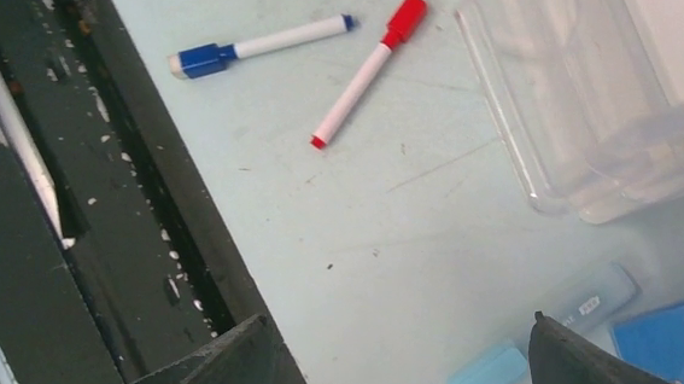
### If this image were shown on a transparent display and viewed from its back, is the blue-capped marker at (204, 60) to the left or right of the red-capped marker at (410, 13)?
right

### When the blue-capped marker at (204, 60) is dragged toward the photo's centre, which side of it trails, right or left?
left

